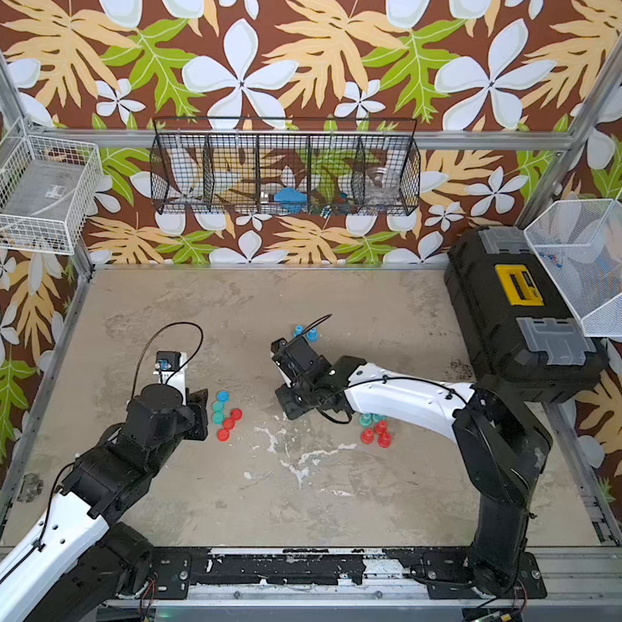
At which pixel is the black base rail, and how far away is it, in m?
(445, 573), 0.760 m
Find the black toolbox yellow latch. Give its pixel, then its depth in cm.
(514, 330), 88.2 cm
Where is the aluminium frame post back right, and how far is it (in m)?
(543, 179), 1.043 m
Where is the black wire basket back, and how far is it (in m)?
(259, 166), 0.986 m
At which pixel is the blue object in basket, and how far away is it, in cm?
(291, 199), 95.9 cm
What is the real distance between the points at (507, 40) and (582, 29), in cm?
13.2
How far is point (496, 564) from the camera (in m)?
0.629
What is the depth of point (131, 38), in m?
0.808
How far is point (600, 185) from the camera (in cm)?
89.1
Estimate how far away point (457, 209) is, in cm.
112.4
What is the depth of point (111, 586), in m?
0.620
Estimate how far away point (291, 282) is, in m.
1.205
